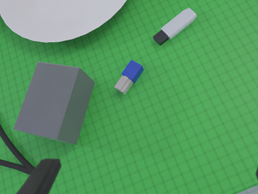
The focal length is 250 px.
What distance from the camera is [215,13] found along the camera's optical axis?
0.260 m

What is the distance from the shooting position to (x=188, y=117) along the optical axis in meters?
0.233

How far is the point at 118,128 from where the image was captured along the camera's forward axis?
247 mm

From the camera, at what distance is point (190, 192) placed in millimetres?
212

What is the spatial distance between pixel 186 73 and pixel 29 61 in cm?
18.1

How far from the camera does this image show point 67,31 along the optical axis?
11.17 inches

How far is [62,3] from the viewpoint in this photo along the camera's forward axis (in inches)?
12.26

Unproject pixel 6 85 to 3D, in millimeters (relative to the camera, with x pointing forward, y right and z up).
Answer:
(299, -139, 13)

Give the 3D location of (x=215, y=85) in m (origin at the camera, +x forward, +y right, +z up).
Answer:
(0.236, 0.083, 0.011)

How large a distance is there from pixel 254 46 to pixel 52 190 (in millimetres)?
240

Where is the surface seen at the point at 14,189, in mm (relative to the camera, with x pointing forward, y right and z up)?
(255, -113, -92)

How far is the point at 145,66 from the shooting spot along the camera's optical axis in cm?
26.1

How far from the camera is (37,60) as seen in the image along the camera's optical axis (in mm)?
299

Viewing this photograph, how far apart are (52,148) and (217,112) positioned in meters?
0.166

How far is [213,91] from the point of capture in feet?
0.769
